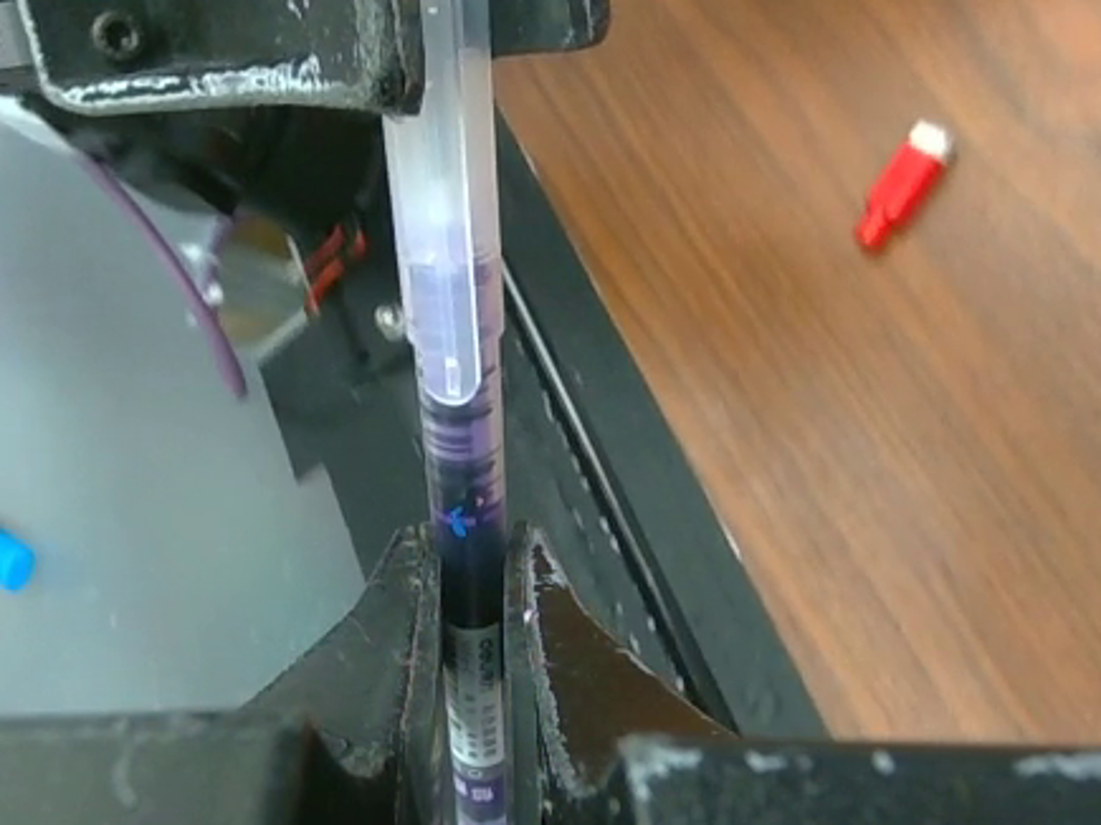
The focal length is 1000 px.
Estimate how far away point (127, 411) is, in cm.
53.5
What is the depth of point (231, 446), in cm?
48.3
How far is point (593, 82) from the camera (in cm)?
40.3
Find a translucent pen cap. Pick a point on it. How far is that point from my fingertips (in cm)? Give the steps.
Where the fingertips would meet: at (476, 543), depth ≈ 14.9 cm
Translucent pen cap: at (441, 148), depth ≈ 9.7 cm
Forward = object depth - fingertip depth = 9.7 - 14.9 = -5.2 cm
Right of the fingertips ≈ -0.3 cm
Down from the fingertips ≈ -4.5 cm
Distance = sqrt(forward^2 + right^2 + down^2) = sqrt((-5.2)^2 + (-0.3)^2 + (-4.5)^2) = 6.9 cm
